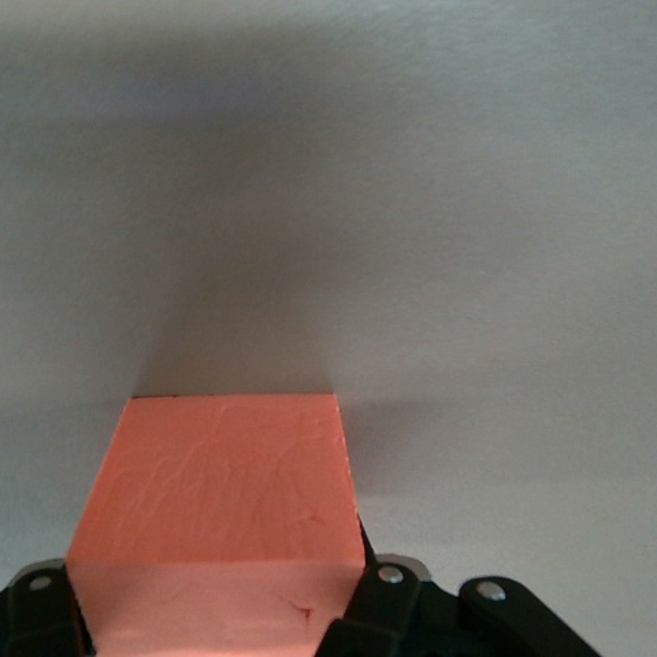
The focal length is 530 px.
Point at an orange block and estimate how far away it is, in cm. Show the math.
Pixel: (216, 546)
Endpoints: (78, 525), (357, 525)
Apparent size = 357 - 78 = 279 px
Actual size ≈ 6.1 cm
Distance = focal length × actual size / apparent size = 530 × 6.1 / 279 = 11.6 cm
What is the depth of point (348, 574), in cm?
10.7
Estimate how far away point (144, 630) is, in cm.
11.4
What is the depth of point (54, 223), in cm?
14.0
